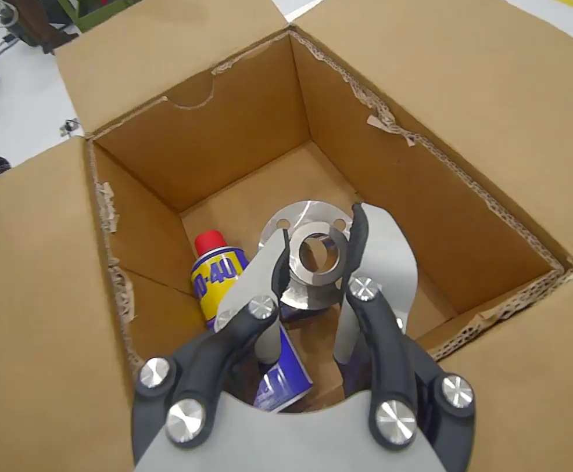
Along the optical axis, the surface at (318, 349) lies beyond the box at (464, 80) by 0.100 meters.
Out of the surface at (448, 391) and the can at (218, 277), the one further from the camera is the can at (218, 277).
Comparing how far the surface at (196, 92) and the surface at (537, 305) are from the camera, the farther is the surface at (196, 92).
In camera coordinates, the surface at (400, 468) has a depth of 0.051 meters.
The direct distance between the box at (464, 80) and the surface at (400, 468) works out to 0.227 meters.
